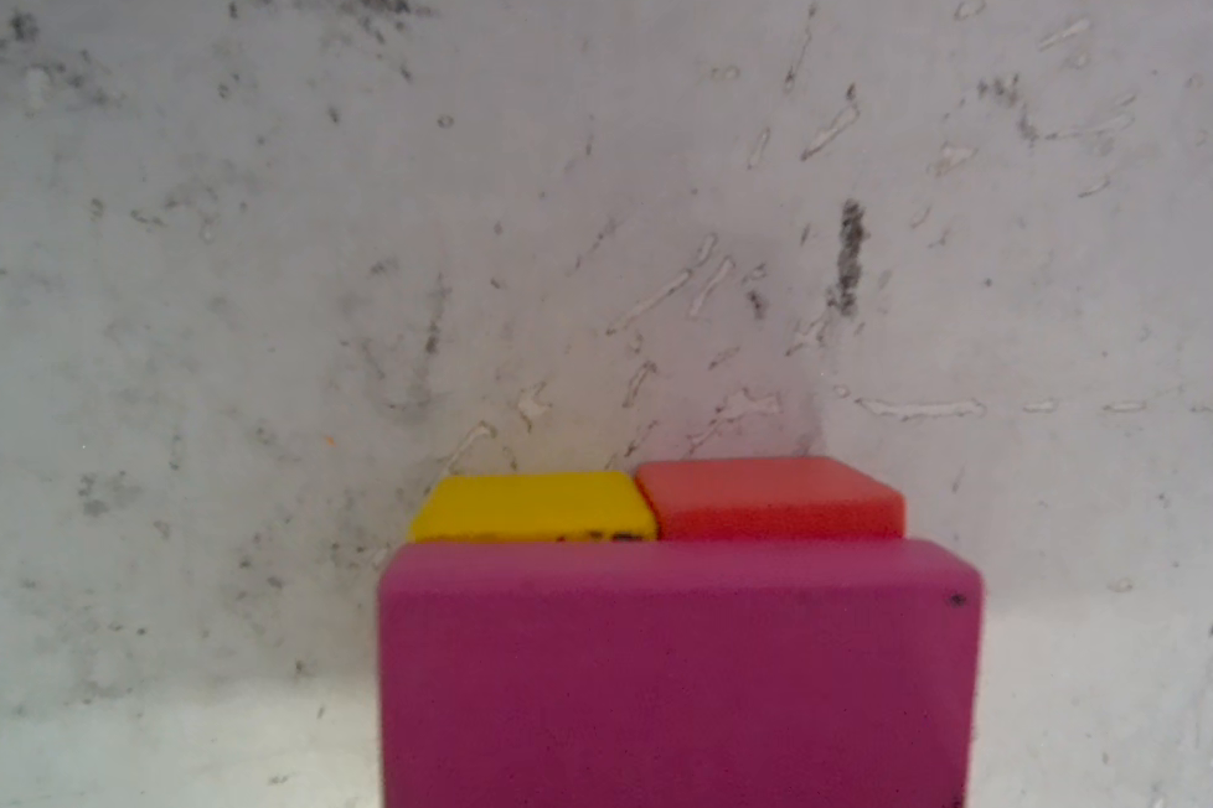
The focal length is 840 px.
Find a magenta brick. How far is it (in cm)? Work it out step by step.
Location: (639, 704)
Edges: (382, 709), (971, 704)
Apparent size = sqrt((971 - 382)^2 + (709 - 704)^2) = 589 px
Actual size ≈ 5.9 cm
Depth = focal length * actual size / apparent size = 840 * 5.9 / 589 = 8.4 cm
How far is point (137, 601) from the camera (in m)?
0.117
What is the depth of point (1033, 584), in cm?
13.7
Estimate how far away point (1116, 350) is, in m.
0.133
